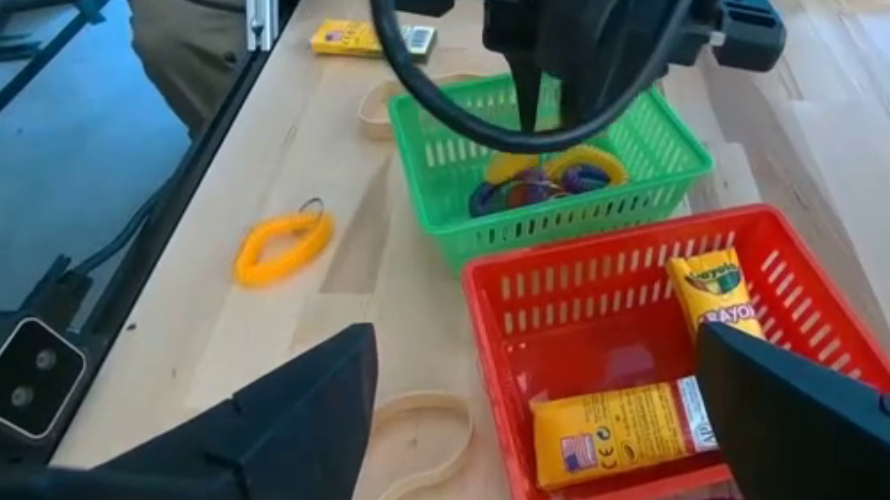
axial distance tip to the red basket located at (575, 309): 16.1 centimetres
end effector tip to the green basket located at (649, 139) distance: 25.1 centimetres
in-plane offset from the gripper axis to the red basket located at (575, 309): right: 3.0 centimetres; down: 7.5 centimetres
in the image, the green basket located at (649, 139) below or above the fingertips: above
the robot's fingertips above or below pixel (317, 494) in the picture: above
